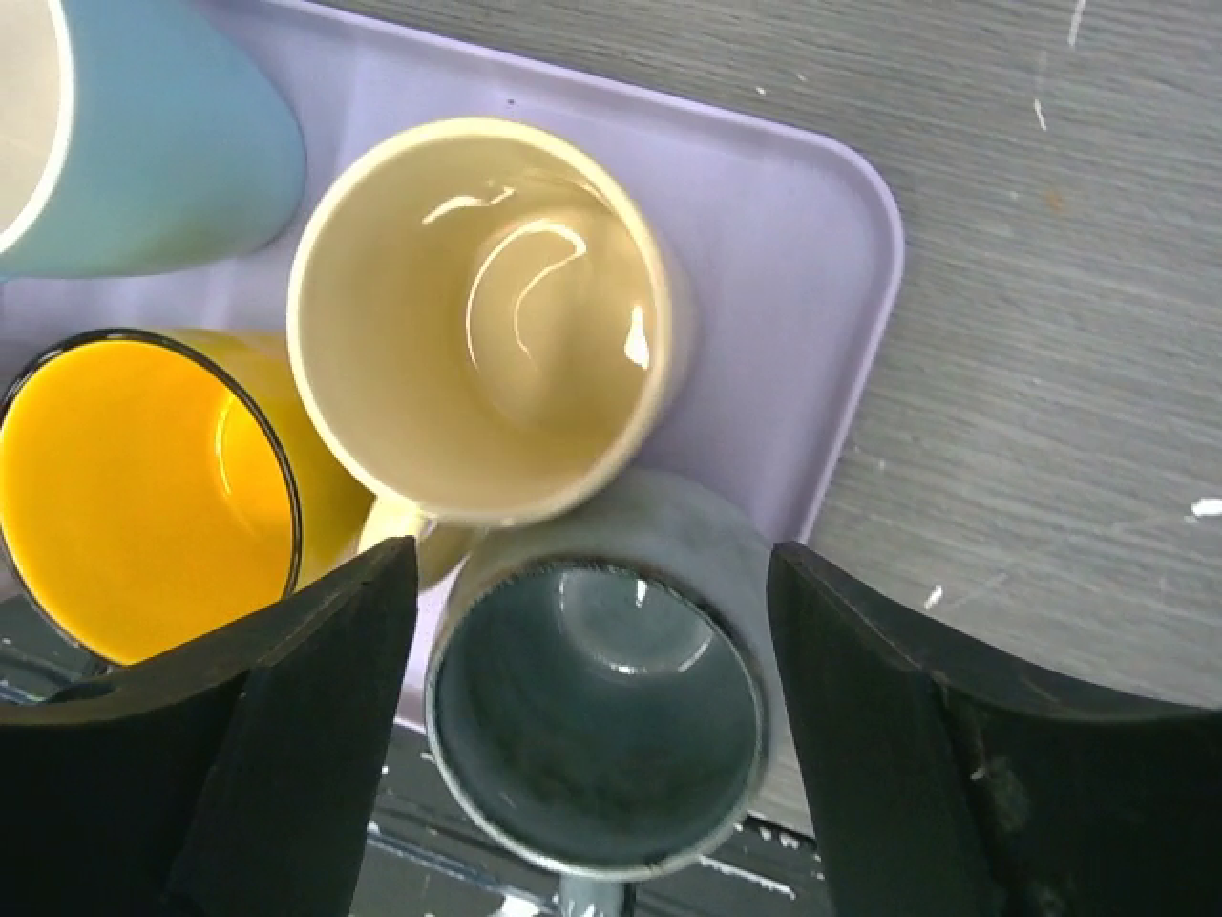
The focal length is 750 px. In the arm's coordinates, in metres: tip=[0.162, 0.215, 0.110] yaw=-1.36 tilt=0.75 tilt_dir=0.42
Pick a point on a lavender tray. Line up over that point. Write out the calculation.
Lavender tray: at (783, 228)
Spot straight below the gripper: (600, 543)
Offset right in the image ≈ 0.039 m
Offset up in the image ≈ 0.078 m
Image right, in the arm's axes = (cos(yaw), sin(yaw)) = (cos(-1.36), sin(-1.36)) = (0.209, -0.978)
Image up, in the arm's axes = (-sin(yaw), cos(yaw)) = (0.978, 0.209)
Move = offset right × image right + offset up × image up = 0.039 × (0.209, -0.978) + 0.078 × (0.978, 0.209) = (0.084, -0.022) m
Goal = tip + move = (0.162, 0.215) + (0.084, -0.022) = (0.246, 0.193) m
Distance to move = √(0.084² + (-0.022)²) = 0.087 m
Lined up before the move (within 0.02 m)? 0.087 ≥ 0.02, so no
